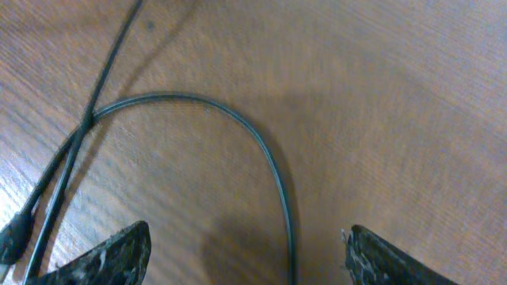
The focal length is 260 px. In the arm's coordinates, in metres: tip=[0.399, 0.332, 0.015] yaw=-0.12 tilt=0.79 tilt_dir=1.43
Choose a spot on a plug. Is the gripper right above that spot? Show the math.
Plug: pixel (17, 230)
Where the gripper would land: (250, 237)
Offset right in the picture ~ -0.103 m
Offset up in the picture ~ 0.002 m
Picture right, in the arm's axes = (cos(yaw), sin(yaw)) = (cos(-0.12), sin(-0.12)) = (0.993, -0.120)
Picture up, in the arm's axes = (-sin(yaw), cos(yaw)) = (0.120, 0.993)
Move = offset right * picture right + offset up * picture up = -0.103 * (0.993, -0.120) + 0.002 * (0.120, 0.993) = (-0.102, 0.014) m
New position = tip + move = (0.399, 0.332) + (-0.102, 0.014) = (0.297, 0.346) m
Length of the move = sqrt((-0.102)**2 + 0.014**2) = 0.103 m
Lined up (within 0.02 m)? 0.103 >= 0.02, so no
